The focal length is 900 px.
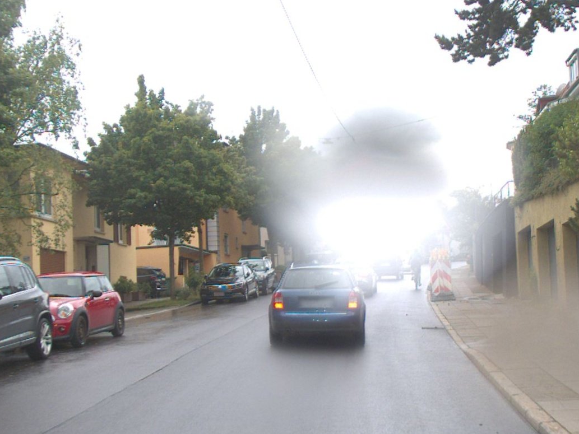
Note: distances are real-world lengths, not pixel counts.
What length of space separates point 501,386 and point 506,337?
17.9 ft

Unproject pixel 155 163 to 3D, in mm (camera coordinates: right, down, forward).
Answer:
(-5279, -2010, 35777)

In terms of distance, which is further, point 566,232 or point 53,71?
point 53,71

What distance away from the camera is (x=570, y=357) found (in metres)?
11.6

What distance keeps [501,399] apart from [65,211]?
27.1m

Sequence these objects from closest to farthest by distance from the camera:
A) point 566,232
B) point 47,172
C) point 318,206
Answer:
point 566,232
point 47,172
point 318,206

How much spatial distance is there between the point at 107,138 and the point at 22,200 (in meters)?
5.92

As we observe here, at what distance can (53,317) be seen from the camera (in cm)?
1565

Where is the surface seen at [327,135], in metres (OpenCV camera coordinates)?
(1.80, -3.69, 43.49)

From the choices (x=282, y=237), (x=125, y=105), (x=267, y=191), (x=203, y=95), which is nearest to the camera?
(x=125, y=105)

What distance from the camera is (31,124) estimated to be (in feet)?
96.4

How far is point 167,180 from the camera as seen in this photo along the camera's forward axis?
39.8 metres

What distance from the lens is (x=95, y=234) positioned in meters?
40.1

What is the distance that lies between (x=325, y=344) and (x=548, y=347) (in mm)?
3989

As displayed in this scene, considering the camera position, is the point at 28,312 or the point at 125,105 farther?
the point at 125,105

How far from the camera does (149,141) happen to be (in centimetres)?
3504

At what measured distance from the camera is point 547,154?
83.6ft

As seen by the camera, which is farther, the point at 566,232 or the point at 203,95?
the point at 203,95

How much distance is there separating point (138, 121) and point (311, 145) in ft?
104

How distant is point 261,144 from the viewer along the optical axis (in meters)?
58.4

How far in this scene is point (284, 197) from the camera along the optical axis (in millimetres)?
55530

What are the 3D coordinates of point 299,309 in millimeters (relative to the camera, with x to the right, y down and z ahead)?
(166, 1473, 15055)

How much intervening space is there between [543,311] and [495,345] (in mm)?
7828
